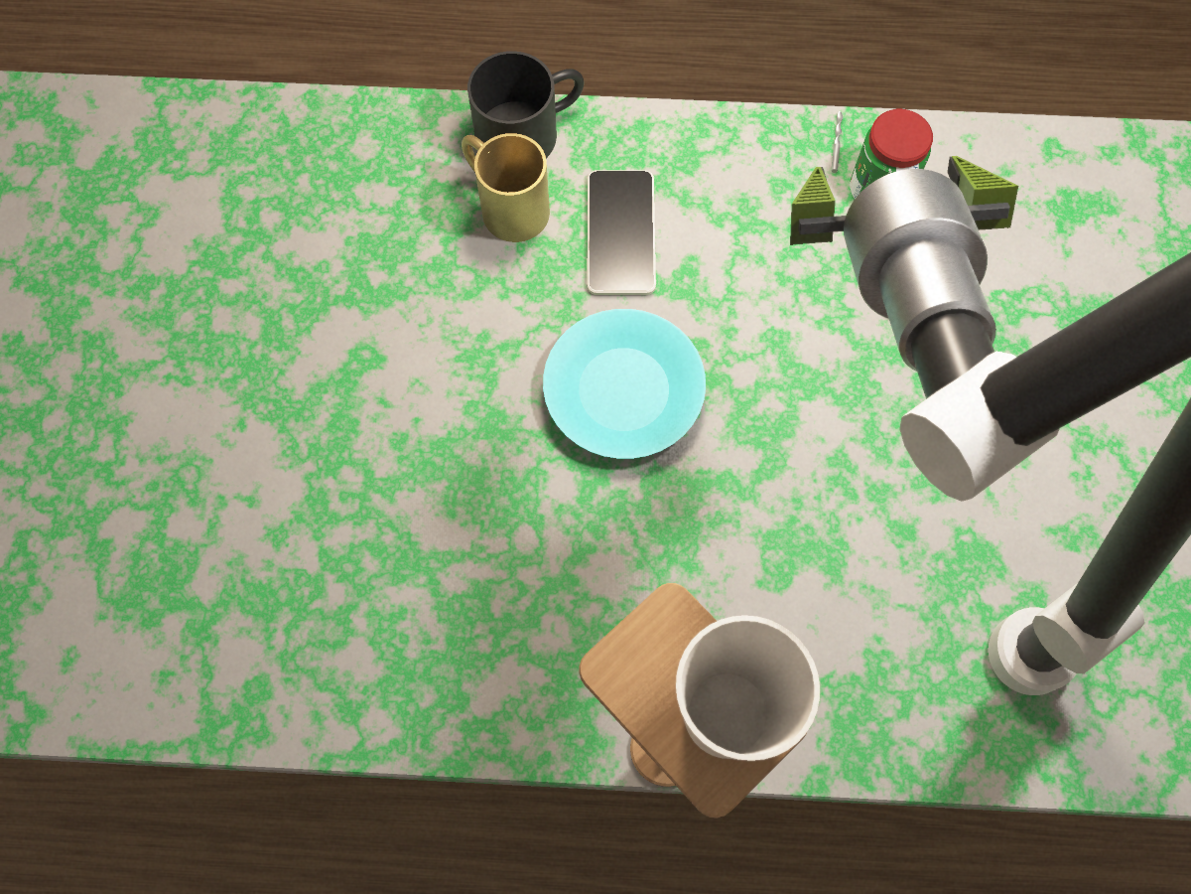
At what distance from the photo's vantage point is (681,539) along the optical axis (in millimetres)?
1124

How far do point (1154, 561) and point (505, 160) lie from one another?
0.72 m

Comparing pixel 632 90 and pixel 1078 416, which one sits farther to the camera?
pixel 632 90

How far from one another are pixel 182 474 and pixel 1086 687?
2.807 ft

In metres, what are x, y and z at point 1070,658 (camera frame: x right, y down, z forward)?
(0.373, 0.165, 0.945)

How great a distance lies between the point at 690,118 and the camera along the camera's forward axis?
1284mm

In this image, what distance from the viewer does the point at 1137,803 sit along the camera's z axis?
41.04 inches

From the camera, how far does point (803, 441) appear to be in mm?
1157

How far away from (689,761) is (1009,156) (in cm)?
81.1

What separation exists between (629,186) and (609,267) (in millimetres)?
97

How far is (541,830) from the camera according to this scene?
1.66 m

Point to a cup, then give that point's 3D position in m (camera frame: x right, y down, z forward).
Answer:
(746, 688), at (0.096, 0.154, 0.766)

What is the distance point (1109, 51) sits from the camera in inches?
82.83

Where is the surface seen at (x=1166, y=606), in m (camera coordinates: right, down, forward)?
(0.522, 0.146, 1.102)

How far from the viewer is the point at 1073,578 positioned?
3.645 ft

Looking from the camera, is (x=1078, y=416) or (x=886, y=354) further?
(x=886, y=354)

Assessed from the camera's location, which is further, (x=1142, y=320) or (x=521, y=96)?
(x=521, y=96)

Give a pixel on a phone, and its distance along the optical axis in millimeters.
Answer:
[620,232], 1227 millimeters

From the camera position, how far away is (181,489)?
44.93 inches
